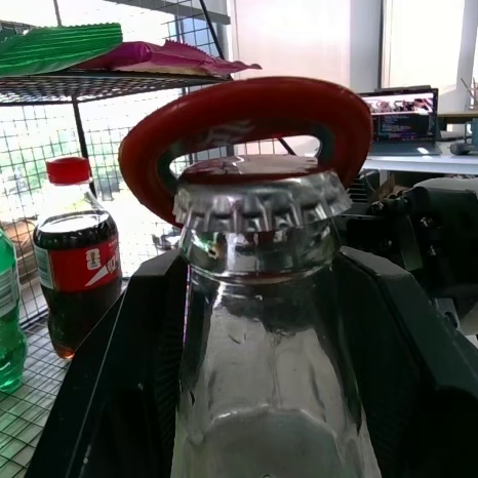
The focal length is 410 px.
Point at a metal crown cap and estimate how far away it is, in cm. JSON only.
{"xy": [291, 201], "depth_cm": 7.4}
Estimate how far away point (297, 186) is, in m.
0.075
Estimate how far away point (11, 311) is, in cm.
28.1
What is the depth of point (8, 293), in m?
0.275
